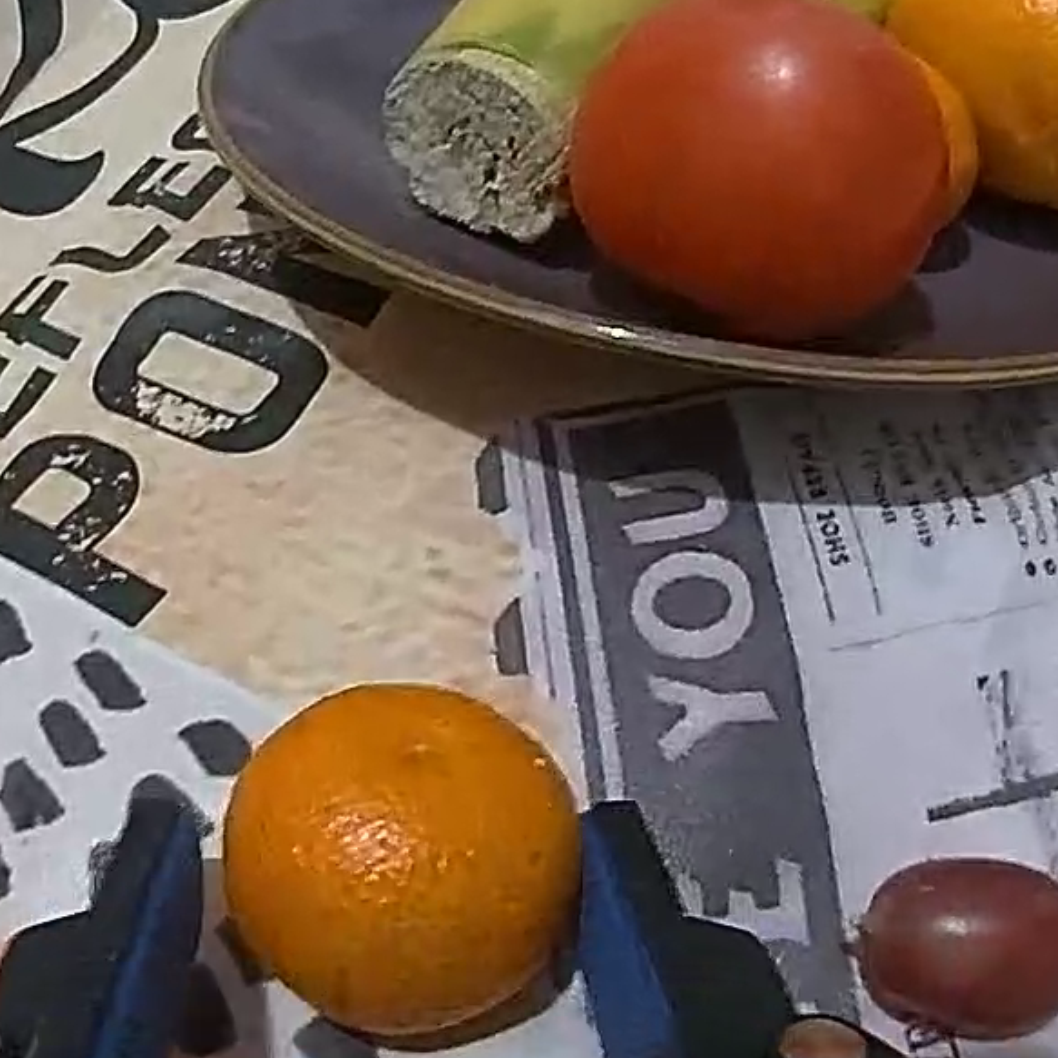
the on-screen vertical direction for getting the small orange located at (401, 852) to the tomato located at (746, 162) is up
Seen from the camera, the offset of the dark plate located at (338, 126) from the small orange located at (401, 852) is 0.9 centimeters to the left, 10.7 centimeters up and 9.0 centimeters forward.
Pushing the tomato located at (746, 162) to the dark plate located at (338, 126) moves it, in depth from the camera, farther
The tomato located at (746, 162), as compared with the dark plate located at (338, 126), is found further to the right in the image.
